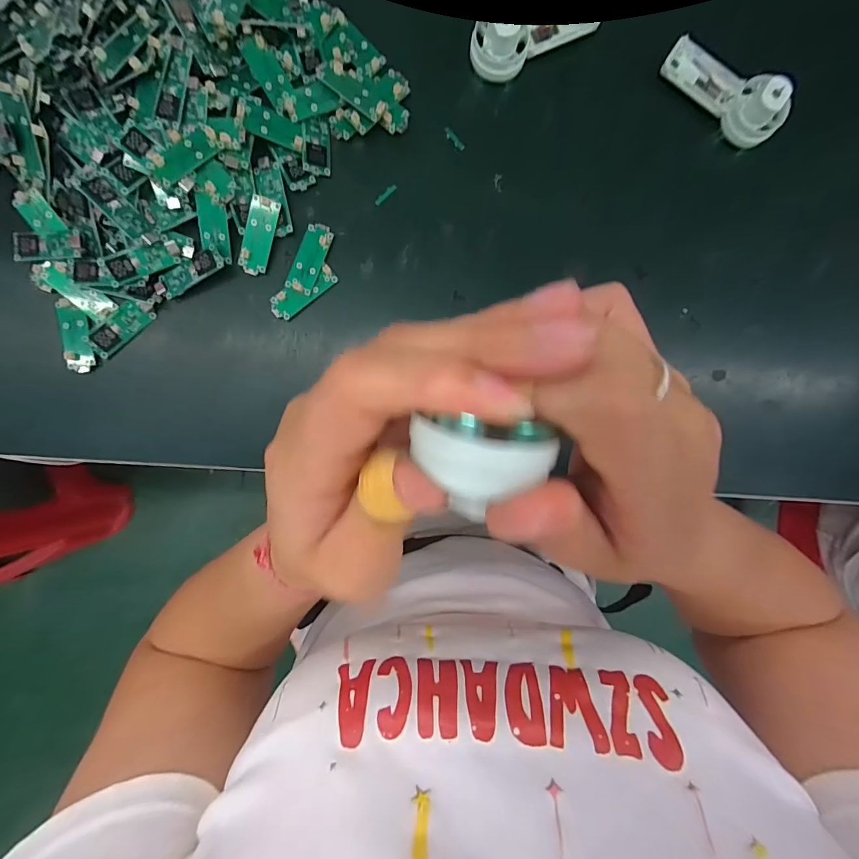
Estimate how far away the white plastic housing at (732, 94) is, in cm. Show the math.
Endpoints: (660, 67), (785, 120)
True size ≈ 9.6 cm
Size in pixels = sqrt((785 - 660)^2 + (120 - 67)^2) = 136 px
Focal length ≈ 400 px
Depth = focal length * true size / size in pixels = 400 * 9.6 / 136 = 28.2 cm
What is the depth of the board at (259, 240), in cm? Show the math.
Endpoints: (267, 197), (250, 275)
True size ≈ 5.6 cm
Size in pixels = sqrt((267 - 250)^2 + (275 - 197)^2) = 80 px
Depth = focal length * true size / size in pixels = 400 * 5.6 / 80 = 28.0 cm
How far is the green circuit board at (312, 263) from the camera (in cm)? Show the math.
Endpoints: (323, 225), (297, 291)
True size ≈ 5.1 cm
Size in pixels = sqrt((323 - 297)^2 + (291 - 225)^2) = 71 px
Depth = focal length * true size / size in pixels = 400 * 5.1 / 71 = 28.7 cm
